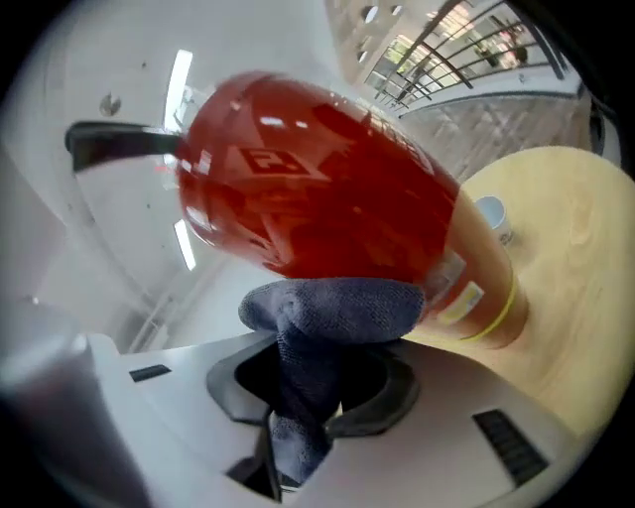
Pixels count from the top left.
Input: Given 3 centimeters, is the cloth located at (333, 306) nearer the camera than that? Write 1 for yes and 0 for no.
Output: 0
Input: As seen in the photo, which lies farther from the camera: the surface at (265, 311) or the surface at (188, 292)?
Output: surface at (188, 292)
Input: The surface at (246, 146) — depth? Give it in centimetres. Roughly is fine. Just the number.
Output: 5
